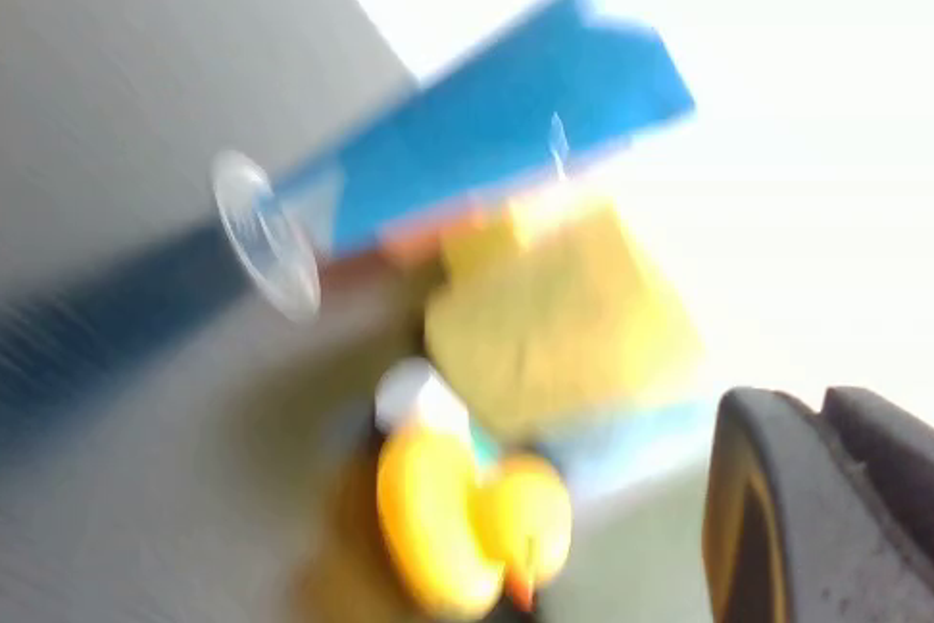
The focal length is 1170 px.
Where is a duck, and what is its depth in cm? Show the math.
Position in the image: (477, 535)
Edge pixels: (377, 509), (568, 553)
Apparent span = √((568 - 377)² + (553 - 509)²) = 196 px
True span ≈ 5.1 cm
Distance = focal length × true span / apparent span = 1170 × 5.1 / 196 = 30.4 cm
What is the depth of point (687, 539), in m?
0.35
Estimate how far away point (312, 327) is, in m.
0.34
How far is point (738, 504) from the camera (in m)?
0.11
